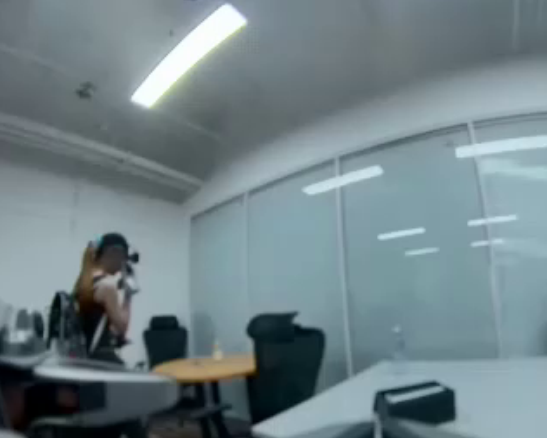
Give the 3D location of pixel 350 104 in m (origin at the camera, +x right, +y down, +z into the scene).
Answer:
(0.651, -1.103, 2.434)

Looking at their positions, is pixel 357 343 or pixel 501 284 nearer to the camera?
pixel 501 284

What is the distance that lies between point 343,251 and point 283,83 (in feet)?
7.341

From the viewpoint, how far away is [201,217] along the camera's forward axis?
11.981 feet

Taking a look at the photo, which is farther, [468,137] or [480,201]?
[468,137]

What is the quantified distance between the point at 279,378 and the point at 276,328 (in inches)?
11.17

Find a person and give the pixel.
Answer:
(109,293)

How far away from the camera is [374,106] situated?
224.1 centimetres

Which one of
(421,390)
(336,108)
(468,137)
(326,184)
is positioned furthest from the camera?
(336,108)

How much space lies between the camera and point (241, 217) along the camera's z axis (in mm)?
3031

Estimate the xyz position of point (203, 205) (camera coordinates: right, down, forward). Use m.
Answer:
(-0.923, -0.195, 3.720)

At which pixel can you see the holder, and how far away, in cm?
(412,400), 47.0 cm

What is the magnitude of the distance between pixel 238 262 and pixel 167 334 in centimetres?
133.8

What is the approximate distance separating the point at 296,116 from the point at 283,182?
760mm

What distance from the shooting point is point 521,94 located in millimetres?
1377

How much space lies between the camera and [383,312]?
162.7 cm

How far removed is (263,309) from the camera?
2.450m

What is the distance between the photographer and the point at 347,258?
6.446 ft

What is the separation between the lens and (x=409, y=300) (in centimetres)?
151.9
